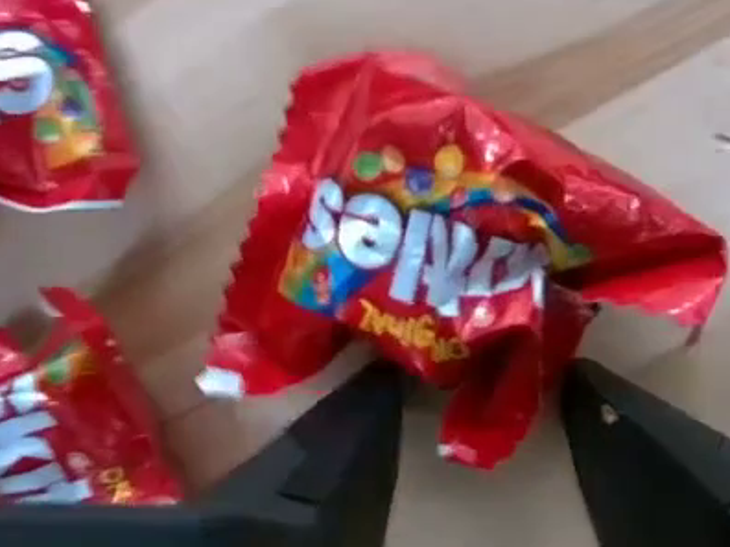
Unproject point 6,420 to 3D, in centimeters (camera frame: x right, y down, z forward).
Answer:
(-5.1, 2.1, 9.2)

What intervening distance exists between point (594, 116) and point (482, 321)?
0.041m

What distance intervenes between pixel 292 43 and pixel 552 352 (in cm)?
6.4

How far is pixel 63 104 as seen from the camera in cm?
9.8

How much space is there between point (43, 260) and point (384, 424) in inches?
2.75

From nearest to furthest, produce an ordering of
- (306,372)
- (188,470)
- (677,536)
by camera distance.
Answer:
1. (677,536)
2. (306,372)
3. (188,470)

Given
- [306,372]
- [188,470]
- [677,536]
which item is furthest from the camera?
[188,470]

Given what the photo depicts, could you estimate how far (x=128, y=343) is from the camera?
111 mm

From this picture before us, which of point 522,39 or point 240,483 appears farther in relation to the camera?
point 522,39

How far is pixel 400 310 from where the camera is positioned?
7.7 cm

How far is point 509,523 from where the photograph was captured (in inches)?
3.98

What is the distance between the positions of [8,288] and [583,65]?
10.6 centimetres

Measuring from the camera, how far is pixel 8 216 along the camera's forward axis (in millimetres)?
112

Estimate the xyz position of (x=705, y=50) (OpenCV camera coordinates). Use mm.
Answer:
(53, -35, 87)

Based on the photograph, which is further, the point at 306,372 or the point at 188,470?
the point at 188,470

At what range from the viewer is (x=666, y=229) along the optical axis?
71 millimetres

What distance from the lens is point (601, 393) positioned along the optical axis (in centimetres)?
8.4

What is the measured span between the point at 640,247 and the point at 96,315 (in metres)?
0.083

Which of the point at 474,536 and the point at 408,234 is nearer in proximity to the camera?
the point at 408,234

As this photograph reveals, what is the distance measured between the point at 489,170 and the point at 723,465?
0.143 ft

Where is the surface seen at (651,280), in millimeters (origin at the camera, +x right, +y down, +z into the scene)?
(37, 1, 74)

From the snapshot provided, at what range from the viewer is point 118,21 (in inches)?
4.13

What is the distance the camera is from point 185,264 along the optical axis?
10.7 centimetres
